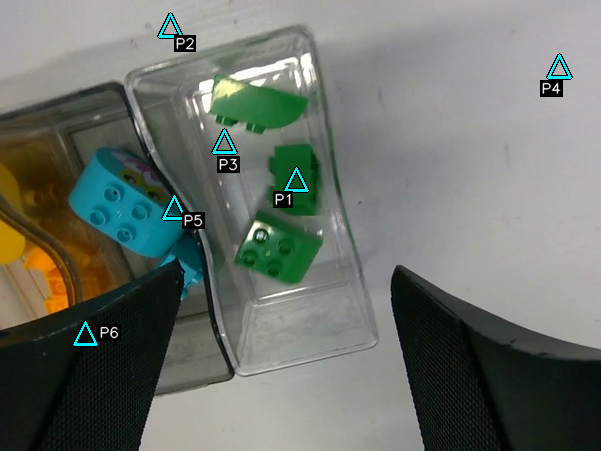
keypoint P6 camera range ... 0.084 m
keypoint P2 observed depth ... 0.201 m
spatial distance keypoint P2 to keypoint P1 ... 0.110 m
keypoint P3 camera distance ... 0.222 m
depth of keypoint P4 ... 0.208 m
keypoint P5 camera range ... 0.204 m
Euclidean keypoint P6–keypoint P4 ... 0.261 m
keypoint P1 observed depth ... 0.201 m
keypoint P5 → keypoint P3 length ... 0.051 m
